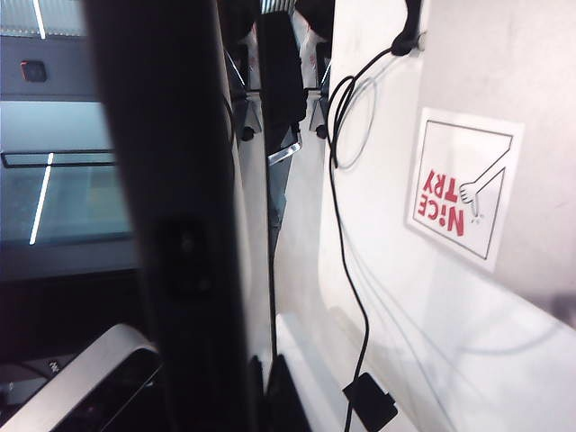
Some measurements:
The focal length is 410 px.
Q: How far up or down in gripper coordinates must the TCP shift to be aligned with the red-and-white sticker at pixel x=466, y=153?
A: down 2.2 centimetres
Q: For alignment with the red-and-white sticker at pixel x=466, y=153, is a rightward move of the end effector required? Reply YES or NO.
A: YES
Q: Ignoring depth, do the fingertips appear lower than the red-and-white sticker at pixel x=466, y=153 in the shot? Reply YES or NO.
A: YES
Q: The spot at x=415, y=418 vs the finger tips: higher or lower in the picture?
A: lower
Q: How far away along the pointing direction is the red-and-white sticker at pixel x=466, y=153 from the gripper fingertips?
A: 18.4 centimetres
